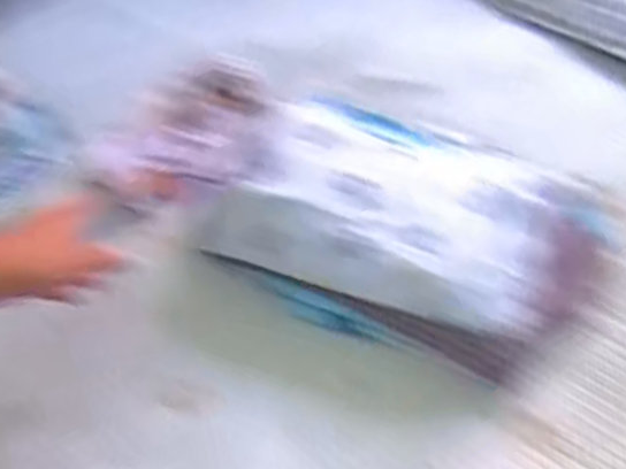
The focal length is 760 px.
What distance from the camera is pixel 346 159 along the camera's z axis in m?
0.829

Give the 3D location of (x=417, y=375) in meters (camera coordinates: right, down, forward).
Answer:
(0.105, 0.142, 0.766)

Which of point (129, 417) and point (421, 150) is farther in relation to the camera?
point (421, 150)

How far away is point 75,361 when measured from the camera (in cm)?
81.8

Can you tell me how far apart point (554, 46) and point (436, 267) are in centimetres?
45.2

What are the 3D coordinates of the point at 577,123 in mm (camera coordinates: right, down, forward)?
(340, -143, 969)

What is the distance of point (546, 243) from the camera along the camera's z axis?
30.91 inches

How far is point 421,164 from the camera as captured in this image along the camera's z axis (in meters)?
0.832

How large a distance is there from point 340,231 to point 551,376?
10.05 inches

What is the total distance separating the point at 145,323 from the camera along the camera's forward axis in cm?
82.9

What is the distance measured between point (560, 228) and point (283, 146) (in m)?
0.323

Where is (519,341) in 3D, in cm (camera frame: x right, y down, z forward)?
(20.6, 10.7, 75.1)

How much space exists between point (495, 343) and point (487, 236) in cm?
10.8

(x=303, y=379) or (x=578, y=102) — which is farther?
(x=578, y=102)

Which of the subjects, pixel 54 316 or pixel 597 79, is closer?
pixel 54 316

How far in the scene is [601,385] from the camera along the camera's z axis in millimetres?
743

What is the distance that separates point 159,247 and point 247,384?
0.210 m

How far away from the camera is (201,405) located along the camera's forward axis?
2.610 ft

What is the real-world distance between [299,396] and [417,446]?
5.23 inches

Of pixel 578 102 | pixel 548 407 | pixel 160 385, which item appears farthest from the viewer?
pixel 578 102

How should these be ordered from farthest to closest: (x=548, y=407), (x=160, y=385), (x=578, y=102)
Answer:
(x=578, y=102) > (x=160, y=385) > (x=548, y=407)

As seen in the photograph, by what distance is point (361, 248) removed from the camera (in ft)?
2.574

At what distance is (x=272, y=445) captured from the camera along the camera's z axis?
2.495 ft
